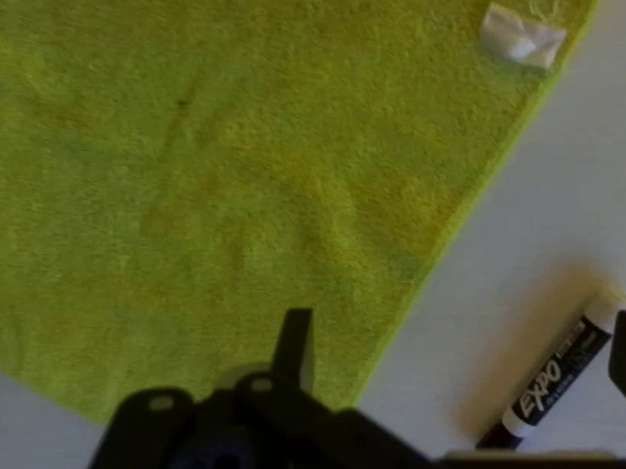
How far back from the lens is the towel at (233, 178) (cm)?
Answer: Its depth is about 31.1 cm.
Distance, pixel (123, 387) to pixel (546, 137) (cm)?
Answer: That's roughly 29.7 cm.
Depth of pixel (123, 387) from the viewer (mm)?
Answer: It's 371 mm away.
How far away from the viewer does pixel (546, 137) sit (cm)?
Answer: I'd estimate 26.3 cm.
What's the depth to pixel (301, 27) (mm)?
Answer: Estimated at 280 mm.
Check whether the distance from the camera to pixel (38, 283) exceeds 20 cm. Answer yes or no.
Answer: yes
